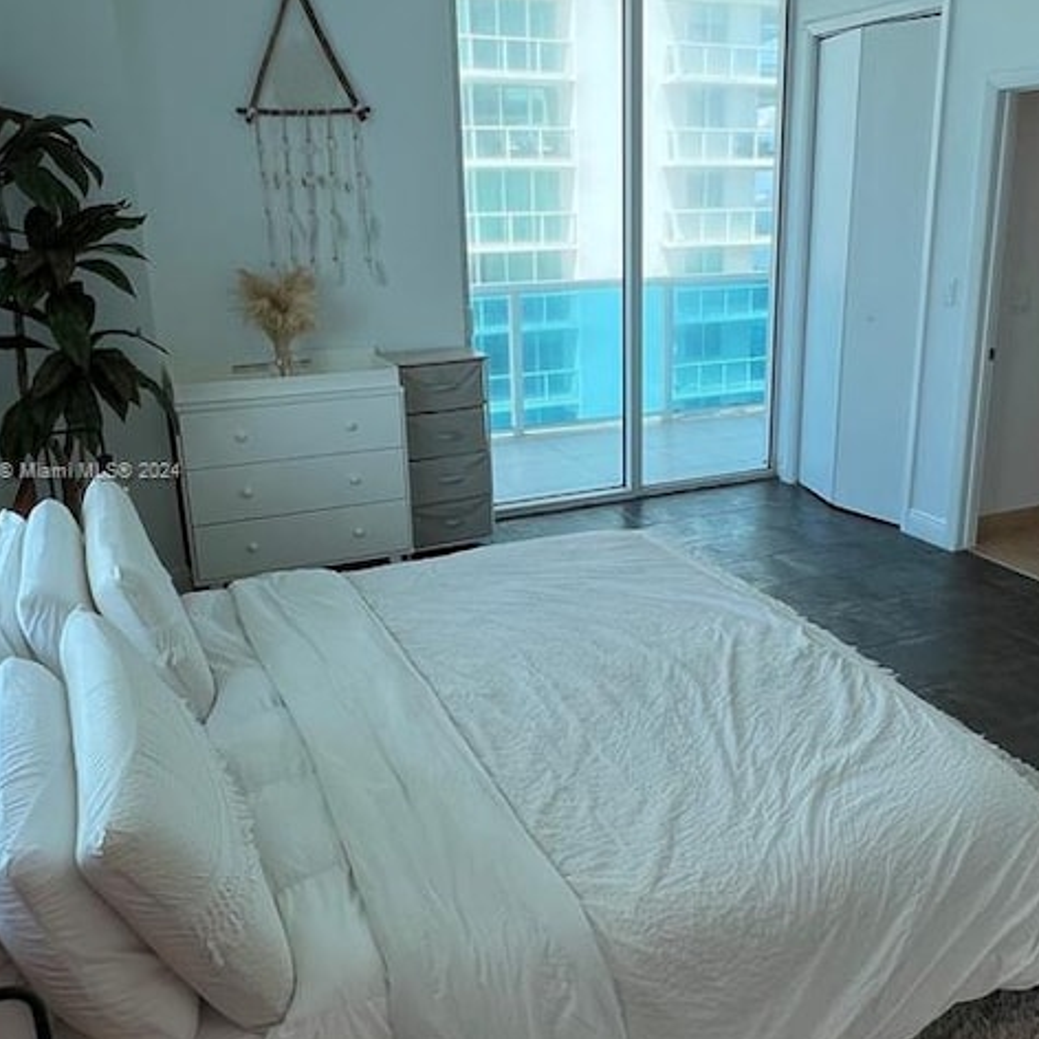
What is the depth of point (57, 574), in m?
1.98
